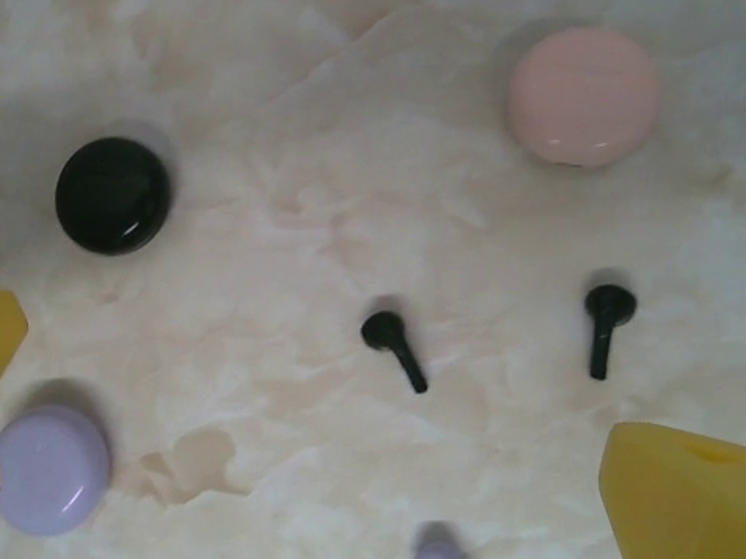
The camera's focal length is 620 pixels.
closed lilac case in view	1.
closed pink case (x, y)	583,96
